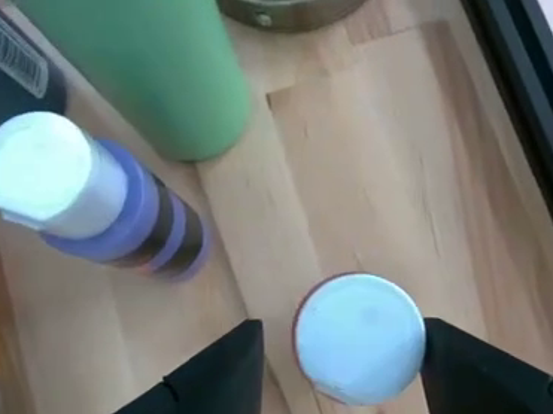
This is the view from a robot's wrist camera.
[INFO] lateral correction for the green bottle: 5.3 centimeters left
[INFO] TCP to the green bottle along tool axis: 4.6 centimeters
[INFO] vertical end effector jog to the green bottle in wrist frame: 6.4 centimeters up
